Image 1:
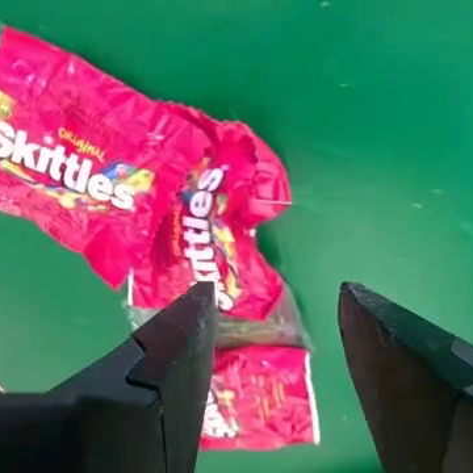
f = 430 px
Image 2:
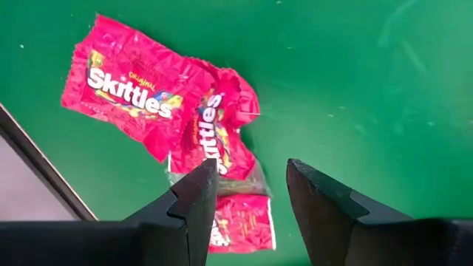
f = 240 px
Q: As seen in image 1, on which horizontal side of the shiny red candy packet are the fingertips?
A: right
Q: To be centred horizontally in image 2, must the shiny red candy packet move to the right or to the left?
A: right
